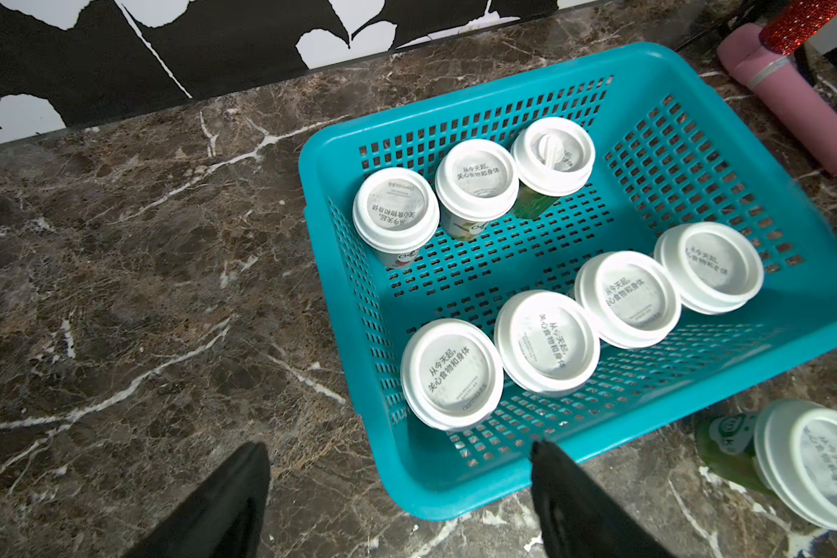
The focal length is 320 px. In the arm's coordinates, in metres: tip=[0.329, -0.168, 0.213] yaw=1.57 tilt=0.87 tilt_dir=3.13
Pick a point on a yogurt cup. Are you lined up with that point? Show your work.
Yogurt cup: at (396, 205)
Where the gripper would land if lowered vertically: (397, 438)
Offset right in the image: about 0.000 m
Offset up in the image: about 0.164 m
Image right, in the arm's axes = (cos(yaw), sin(yaw)) = (cos(1.57), sin(1.57)) = (0.001, 1.000)
Image up, in the arm's axes = (-sin(yaw), cos(yaw)) = (-1.000, 0.001)
Move = offset right * image right + offset up * image up = 0.000 * (0.001, 1.000) + 0.164 * (-1.000, 0.001) = (-0.164, 0.000) m
Target = tip + move = (0.329, -0.168) + (-0.164, 0.000) = (0.165, -0.168) m
Length of the move = sqrt((-0.164)^2 + 0.000^2) = 0.164 m
Lined up (within 0.02 m)? 0.164 >= 0.02, so no
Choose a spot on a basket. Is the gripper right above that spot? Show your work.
Basket: at (683, 166)
Where the gripper would land if lowered vertically: (397, 438)
Offset right in the image: about 0.264 m
Offset up in the image: about 0.208 m
Image right, in the arm's axes = (cos(yaw), sin(yaw)) = (cos(1.57), sin(1.57)) = (0.001, 1.000)
Image up, in the arm's axes = (-sin(yaw), cos(yaw)) = (-1.000, 0.001)
Move = offset right * image right + offset up * image up = 0.264 * (0.001, 1.000) + 0.208 * (-1.000, 0.001) = (-0.208, 0.264) m
Target = tip + move = (0.329, -0.168) + (-0.208, 0.264) = (0.121, 0.096) m
Length of the move = sqrt((-0.208)^2 + 0.264^2) = 0.336 m
Lined up (within 0.02 m)? 0.336 >= 0.02, so no
